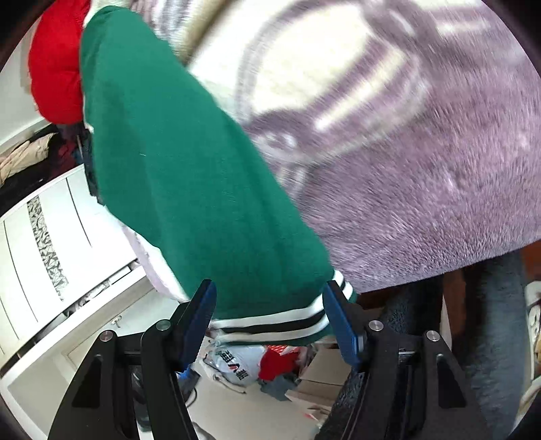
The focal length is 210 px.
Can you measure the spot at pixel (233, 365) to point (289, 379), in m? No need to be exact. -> I'd say 0.4 m.
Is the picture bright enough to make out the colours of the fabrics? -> Yes, the scene is lit well enough to see the fabric colours clearly.
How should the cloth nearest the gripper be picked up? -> Pinch the edge gently and lift slowly.
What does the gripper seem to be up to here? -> It seems to be handling or folding a piece of clothing on a soft surface.
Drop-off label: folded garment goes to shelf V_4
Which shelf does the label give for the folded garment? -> The label gives shelf V_4 for the folded garment.
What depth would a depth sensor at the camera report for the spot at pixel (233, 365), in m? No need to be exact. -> 1.2 m from the camera.
